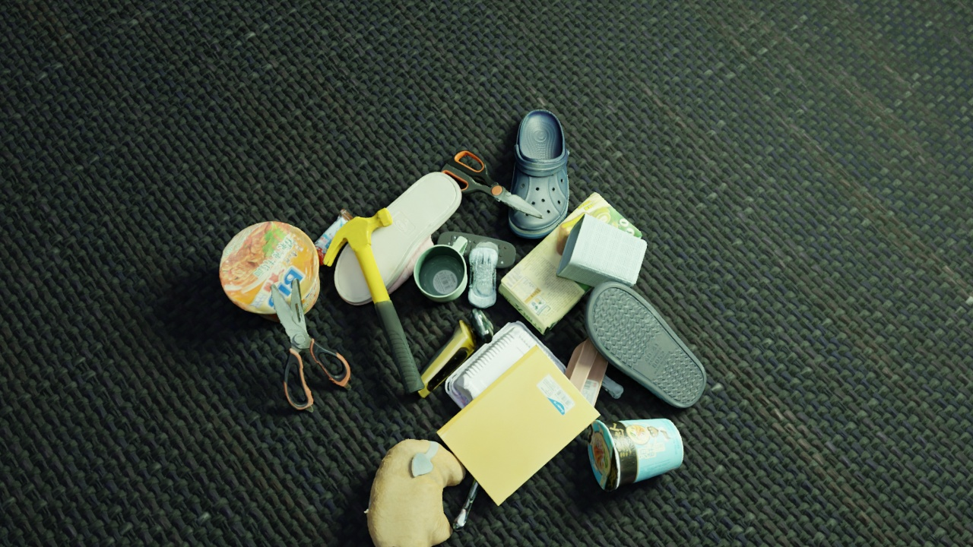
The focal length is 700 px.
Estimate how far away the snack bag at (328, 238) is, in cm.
119.0
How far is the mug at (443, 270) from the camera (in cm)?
113.5
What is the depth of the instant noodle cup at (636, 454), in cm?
107.6
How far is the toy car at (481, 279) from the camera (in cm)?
116.9
